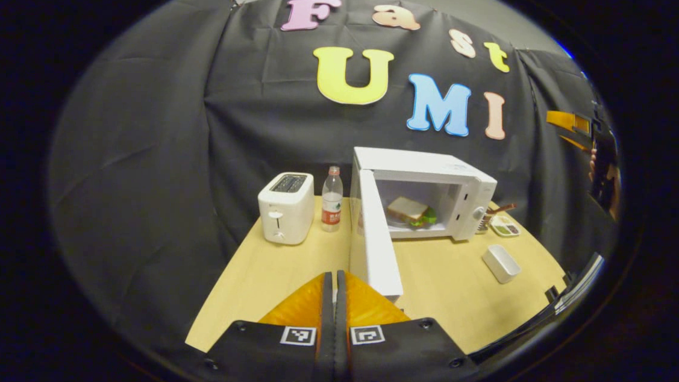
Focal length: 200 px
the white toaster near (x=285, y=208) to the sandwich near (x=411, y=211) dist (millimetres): 426
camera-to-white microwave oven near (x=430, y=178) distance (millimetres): 484
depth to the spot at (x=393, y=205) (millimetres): 685
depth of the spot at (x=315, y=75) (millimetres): 654
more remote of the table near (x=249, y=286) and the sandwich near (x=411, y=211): sandwich
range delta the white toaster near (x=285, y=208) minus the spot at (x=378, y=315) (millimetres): 393
